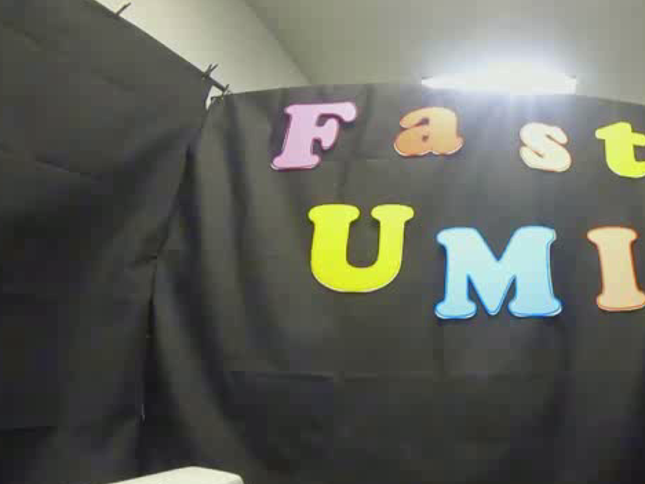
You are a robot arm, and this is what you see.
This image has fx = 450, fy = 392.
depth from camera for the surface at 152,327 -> 132 cm
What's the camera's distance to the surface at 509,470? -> 90 cm
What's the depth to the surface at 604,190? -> 123 cm
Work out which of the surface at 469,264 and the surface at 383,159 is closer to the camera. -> the surface at 469,264
